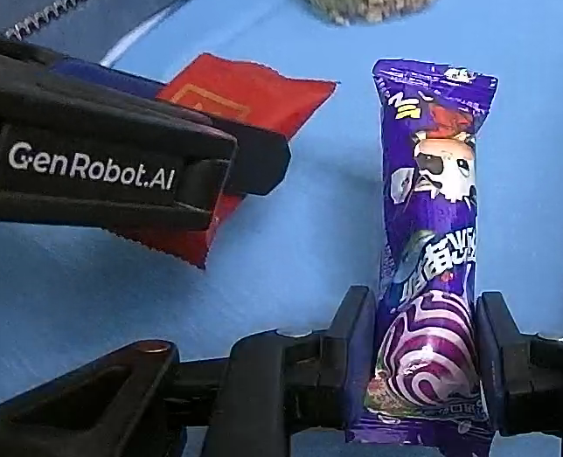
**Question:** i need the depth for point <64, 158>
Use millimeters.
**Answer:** 102

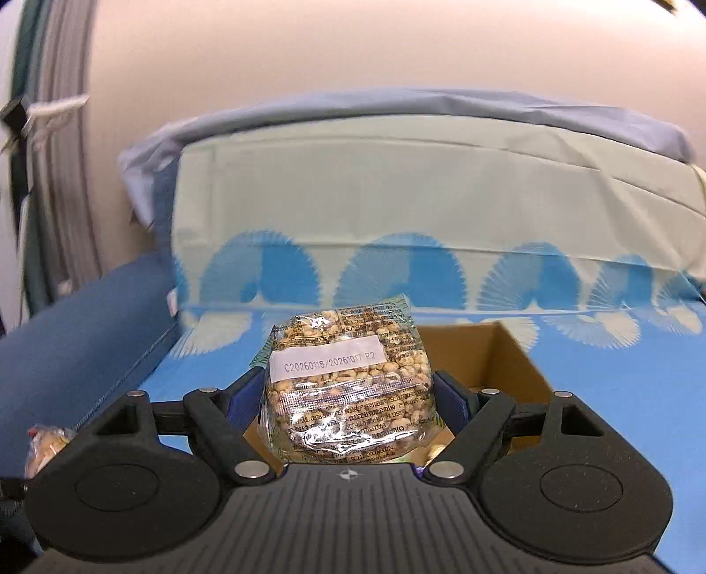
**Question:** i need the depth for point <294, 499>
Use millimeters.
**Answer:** 50

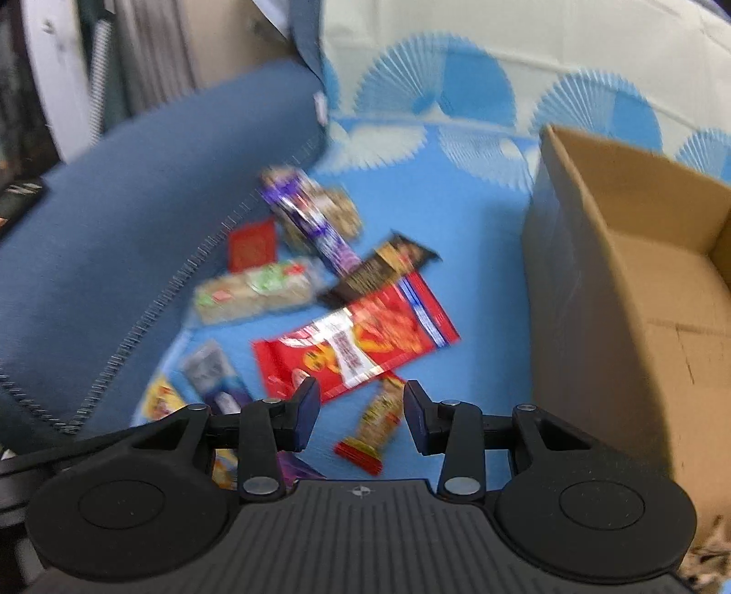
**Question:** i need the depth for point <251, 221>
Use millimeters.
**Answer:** 376

